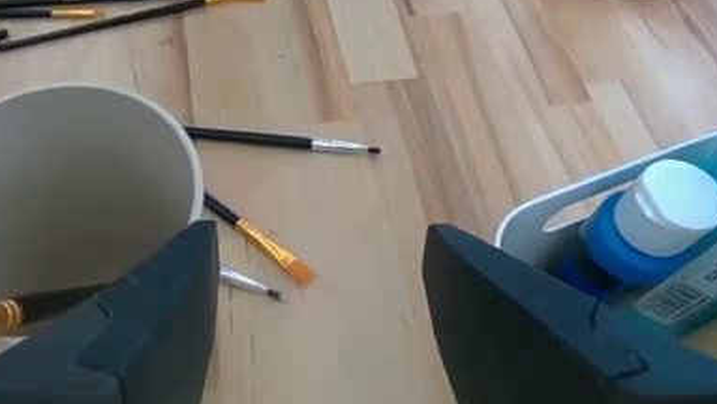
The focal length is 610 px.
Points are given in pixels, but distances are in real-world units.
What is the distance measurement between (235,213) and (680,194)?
0.189 metres

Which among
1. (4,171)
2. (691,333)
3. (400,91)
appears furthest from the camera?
(400,91)

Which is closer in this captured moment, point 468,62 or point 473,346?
point 473,346

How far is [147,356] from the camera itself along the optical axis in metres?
0.063

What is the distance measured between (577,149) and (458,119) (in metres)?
0.065

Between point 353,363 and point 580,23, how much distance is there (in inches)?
10.54

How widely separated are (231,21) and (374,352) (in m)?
0.219

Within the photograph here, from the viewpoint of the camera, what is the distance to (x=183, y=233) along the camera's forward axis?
0.096 m

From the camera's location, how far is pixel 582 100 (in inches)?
14.61

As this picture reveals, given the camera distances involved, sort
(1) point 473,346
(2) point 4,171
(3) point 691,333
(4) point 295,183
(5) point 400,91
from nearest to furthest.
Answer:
1. (1) point 473,346
2. (2) point 4,171
3. (3) point 691,333
4. (4) point 295,183
5. (5) point 400,91

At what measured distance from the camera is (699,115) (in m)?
0.375

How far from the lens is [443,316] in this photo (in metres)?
0.100

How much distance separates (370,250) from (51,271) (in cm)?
14.7

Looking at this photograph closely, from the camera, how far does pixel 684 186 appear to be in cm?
21.5

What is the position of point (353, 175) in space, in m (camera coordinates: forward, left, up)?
(0.324, 0.004, 0.014)

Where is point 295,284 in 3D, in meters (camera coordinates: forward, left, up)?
(0.289, 0.031, -0.039)

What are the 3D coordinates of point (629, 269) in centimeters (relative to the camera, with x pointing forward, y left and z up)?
(23.2, -9.5, -2.4)

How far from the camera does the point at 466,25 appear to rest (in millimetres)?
392

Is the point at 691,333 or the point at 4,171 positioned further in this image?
the point at 691,333

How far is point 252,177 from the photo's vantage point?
0.315 metres

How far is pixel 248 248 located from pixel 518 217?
0.426 feet

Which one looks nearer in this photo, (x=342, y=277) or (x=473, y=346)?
(x=473, y=346)

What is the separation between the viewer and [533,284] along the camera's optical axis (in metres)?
0.085
